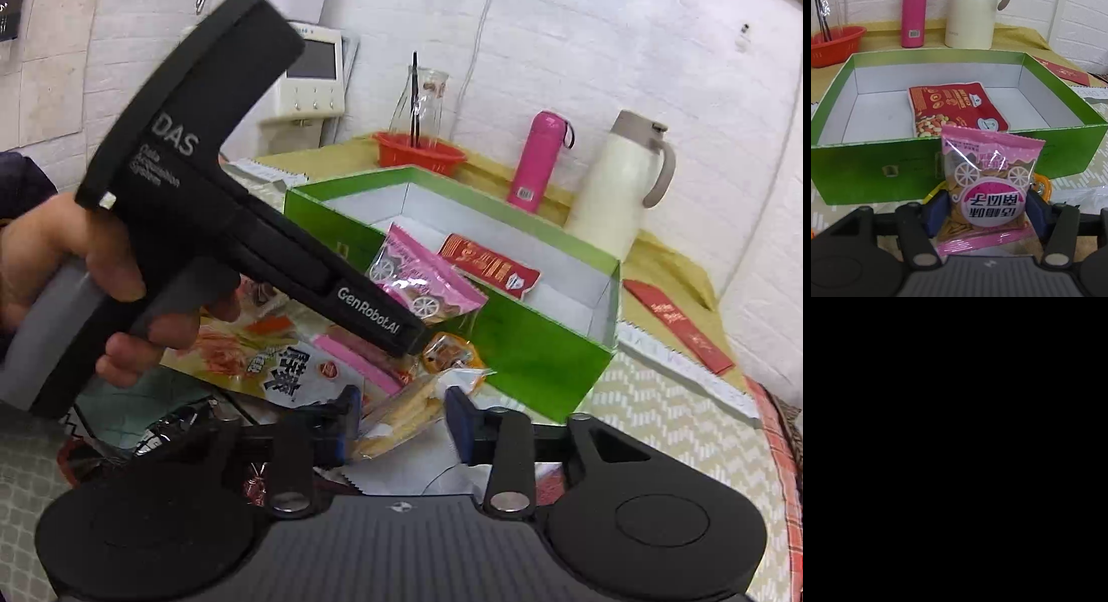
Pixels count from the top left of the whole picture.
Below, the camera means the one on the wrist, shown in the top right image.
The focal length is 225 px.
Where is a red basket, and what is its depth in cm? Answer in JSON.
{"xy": [832, 45], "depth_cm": 35.3}
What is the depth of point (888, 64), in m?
0.29
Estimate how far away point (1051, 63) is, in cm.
56.5
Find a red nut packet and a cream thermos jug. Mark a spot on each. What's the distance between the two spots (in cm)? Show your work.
Red nut packet: at (952, 108), depth ≈ 27.8 cm
Cream thermos jug: at (975, 4), depth ≈ 48.3 cm
Offset across the image ≈ 29.5 cm
Depth offset = 48.3 - 27.8 = 20.5 cm
Distance = sqrt(offset across the image^2 + depth offset^2) = sqrt(29.5^2 + 20.5^2) = 35.9 cm
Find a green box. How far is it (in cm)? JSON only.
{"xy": [871, 162], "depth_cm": 14.6}
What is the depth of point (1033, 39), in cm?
68.1
